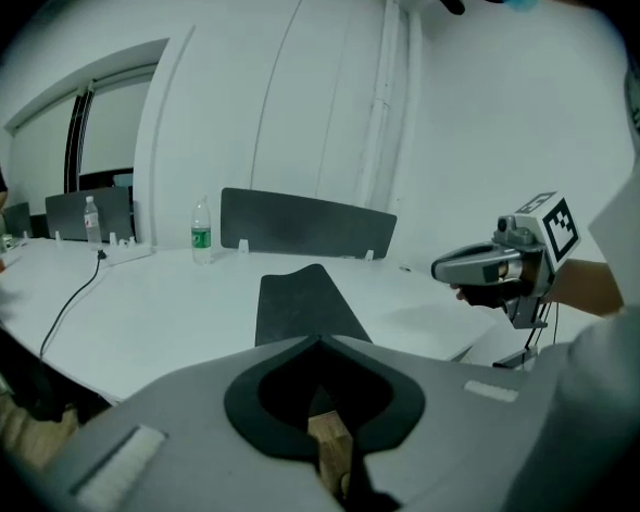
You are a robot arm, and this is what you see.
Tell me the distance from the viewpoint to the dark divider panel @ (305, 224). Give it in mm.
~672 mm.
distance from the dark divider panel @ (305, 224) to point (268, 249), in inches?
~7.4 in.
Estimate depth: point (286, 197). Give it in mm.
~605 mm.
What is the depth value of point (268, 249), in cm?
~67.0 cm.
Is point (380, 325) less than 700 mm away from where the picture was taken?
Yep.
